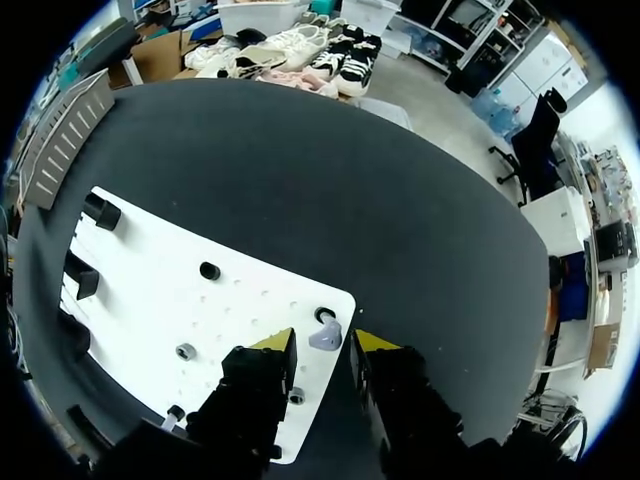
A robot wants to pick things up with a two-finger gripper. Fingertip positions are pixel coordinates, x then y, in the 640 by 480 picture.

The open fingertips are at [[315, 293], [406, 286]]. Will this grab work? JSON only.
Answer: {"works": false, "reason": "misses"}

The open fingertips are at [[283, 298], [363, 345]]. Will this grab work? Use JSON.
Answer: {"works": true}

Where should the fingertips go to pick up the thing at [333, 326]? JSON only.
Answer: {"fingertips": [[295, 312], [349, 338]]}

